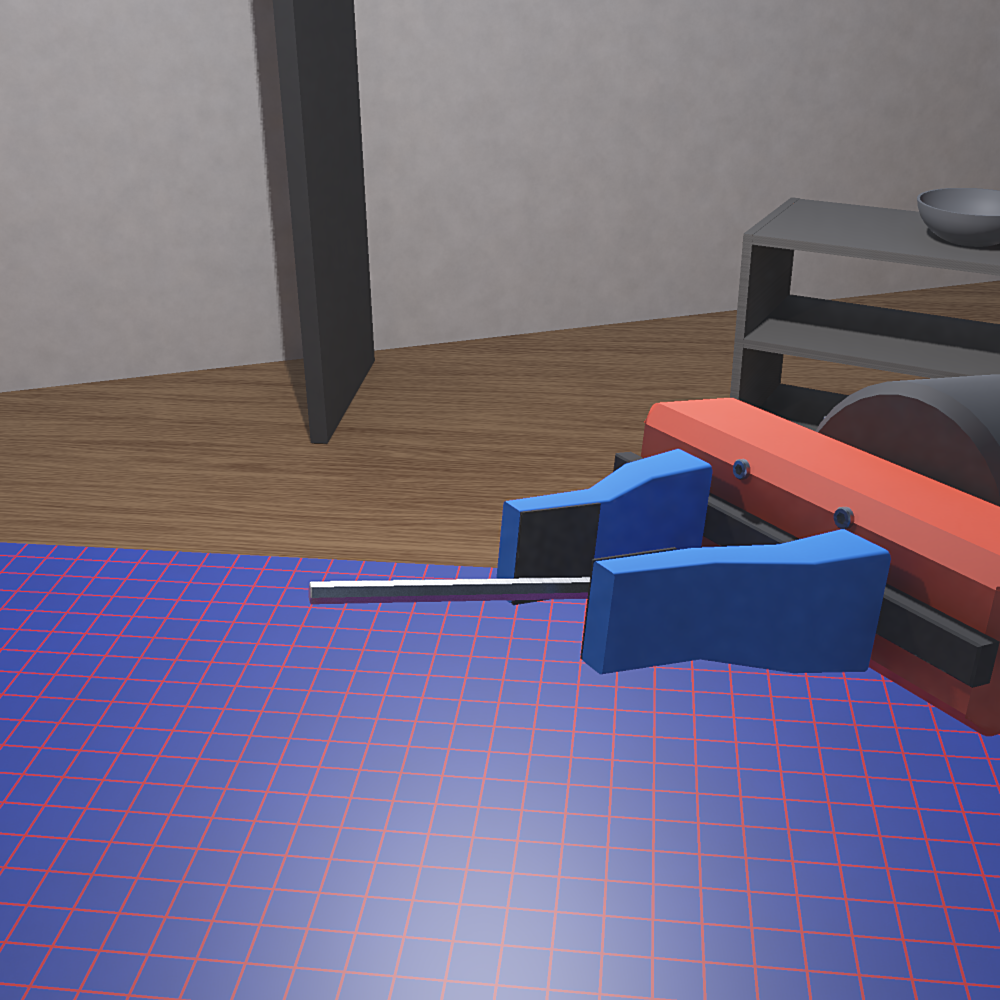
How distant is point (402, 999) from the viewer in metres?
0.479

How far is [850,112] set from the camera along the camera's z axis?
3260 mm

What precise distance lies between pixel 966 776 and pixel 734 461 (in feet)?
1.197

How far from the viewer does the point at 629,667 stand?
0.245 metres

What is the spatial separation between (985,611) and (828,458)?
0.214 ft

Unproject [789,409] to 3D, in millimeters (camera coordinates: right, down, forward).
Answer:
(407, -127, 1741)

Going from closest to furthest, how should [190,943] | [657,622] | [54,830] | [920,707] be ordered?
[657,622] → [190,943] → [54,830] → [920,707]

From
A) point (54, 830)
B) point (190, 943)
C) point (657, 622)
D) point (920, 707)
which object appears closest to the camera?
point (657, 622)

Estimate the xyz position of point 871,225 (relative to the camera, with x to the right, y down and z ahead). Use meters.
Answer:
(0.472, -0.349, 1.576)

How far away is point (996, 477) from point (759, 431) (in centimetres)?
5.9

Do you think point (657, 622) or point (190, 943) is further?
point (190, 943)

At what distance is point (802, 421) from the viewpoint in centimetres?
170.4

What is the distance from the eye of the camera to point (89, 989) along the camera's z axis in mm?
485

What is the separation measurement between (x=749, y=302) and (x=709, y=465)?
52.93 inches

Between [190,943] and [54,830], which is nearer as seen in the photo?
[190,943]

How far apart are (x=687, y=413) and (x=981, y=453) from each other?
7.5 cm

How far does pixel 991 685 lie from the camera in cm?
24.3

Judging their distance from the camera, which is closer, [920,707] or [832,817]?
[832,817]

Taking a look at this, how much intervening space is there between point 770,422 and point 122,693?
1.470 ft

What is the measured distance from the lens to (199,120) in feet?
9.171

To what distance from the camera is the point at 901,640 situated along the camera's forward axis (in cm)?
25.1

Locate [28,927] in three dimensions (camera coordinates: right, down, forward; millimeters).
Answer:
(-195, 177, 513)

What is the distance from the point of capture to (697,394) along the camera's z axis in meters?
2.885
